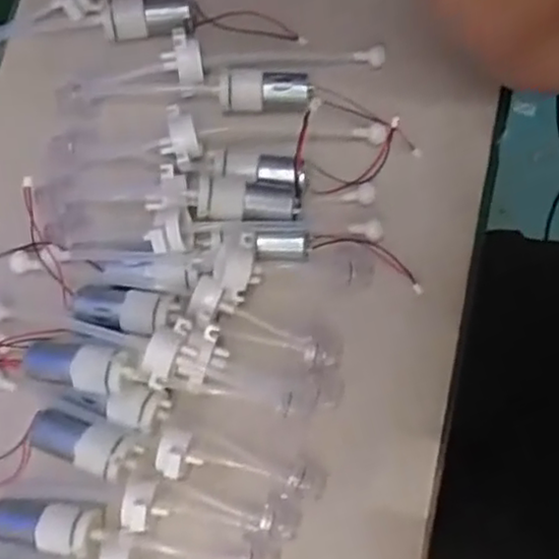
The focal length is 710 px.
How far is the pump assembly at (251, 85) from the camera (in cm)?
44.9
